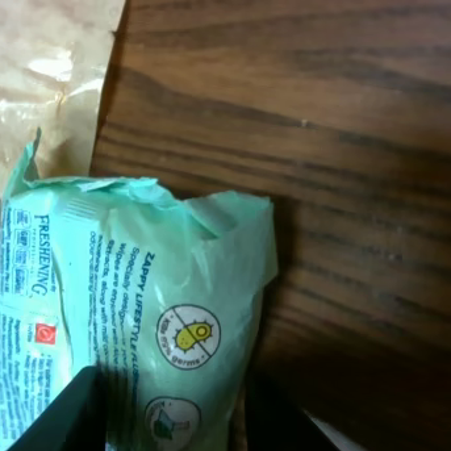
In the tool frame, what's the up-or-down component of the offset to the green packet at pixel [137, 268] from the tool axis?
1) 3 centimetres up 2) 3 centimetres down
-> 1
The green packet at pixel [137, 268], left or right of the fingertips, and how much, in centimetres? Roughly is fine.
-> 1 centimetre to the left
